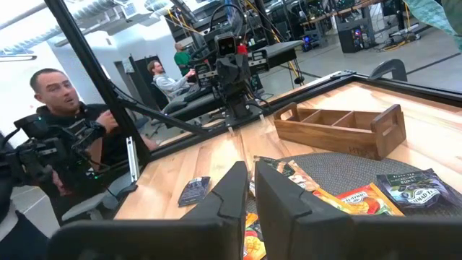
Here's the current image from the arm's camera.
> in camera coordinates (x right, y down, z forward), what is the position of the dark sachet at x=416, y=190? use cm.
22.1, 6.9, 27.4
